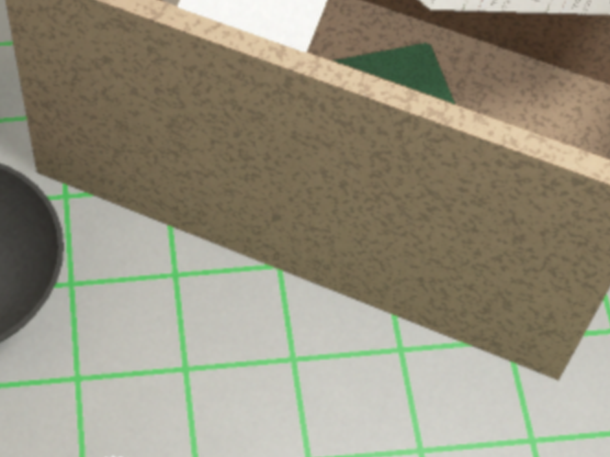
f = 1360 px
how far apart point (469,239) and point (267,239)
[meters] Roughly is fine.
About 0.12 meters, straight-line.

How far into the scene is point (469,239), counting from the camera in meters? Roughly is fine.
Its depth is about 0.64 meters.

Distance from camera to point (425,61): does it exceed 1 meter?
no

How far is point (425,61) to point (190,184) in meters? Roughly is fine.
Looks like 0.16 meters.

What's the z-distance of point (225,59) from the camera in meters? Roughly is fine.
Roughly 0.60 meters.

